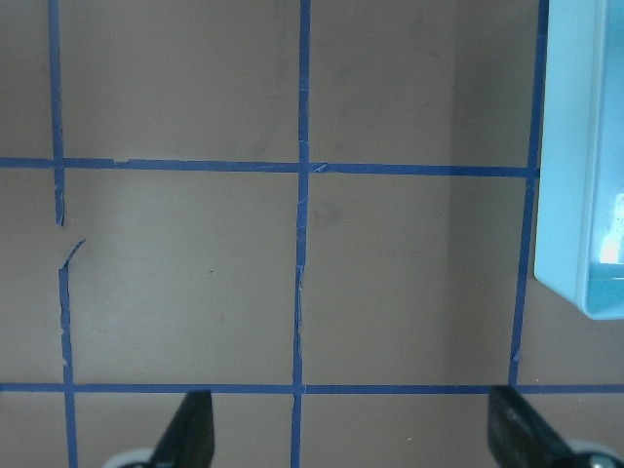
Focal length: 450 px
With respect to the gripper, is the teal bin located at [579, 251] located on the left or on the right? right
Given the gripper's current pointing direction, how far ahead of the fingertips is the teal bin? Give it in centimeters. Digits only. 24.7
